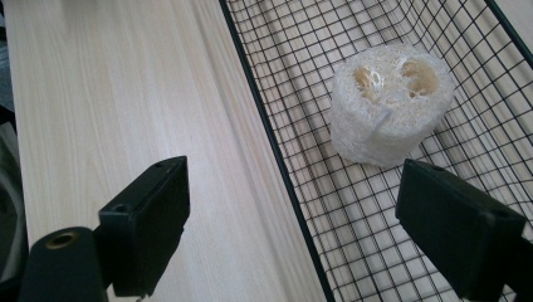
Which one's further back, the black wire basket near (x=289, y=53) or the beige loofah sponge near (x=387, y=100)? the black wire basket
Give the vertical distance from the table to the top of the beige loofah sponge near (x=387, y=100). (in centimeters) 8.8 cm
